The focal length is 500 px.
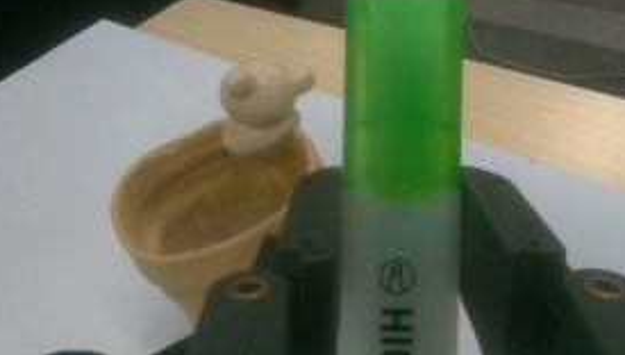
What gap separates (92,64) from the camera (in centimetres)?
41.3

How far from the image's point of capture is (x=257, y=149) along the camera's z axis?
0.190m

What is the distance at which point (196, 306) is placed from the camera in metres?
0.184

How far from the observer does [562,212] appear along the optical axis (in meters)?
0.238

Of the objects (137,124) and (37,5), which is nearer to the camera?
(137,124)

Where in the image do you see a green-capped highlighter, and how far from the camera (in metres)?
(401, 221), 0.090 metres

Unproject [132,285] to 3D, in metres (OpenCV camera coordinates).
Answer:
(-0.092, 0.056, 0.266)

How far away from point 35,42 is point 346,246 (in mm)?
1115

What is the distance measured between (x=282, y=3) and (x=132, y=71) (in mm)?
1073

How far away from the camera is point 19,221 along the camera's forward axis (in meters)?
0.312

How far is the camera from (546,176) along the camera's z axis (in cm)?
25.4

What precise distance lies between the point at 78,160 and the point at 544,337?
33.0 cm

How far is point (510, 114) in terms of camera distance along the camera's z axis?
1.029ft

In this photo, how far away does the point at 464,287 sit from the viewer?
91 mm

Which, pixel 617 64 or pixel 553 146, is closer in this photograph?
pixel 553 146

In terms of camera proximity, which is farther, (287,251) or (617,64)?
(617,64)

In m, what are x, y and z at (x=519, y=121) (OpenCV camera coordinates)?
(0.134, -0.036, 0.308)

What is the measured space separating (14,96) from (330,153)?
0.267 meters
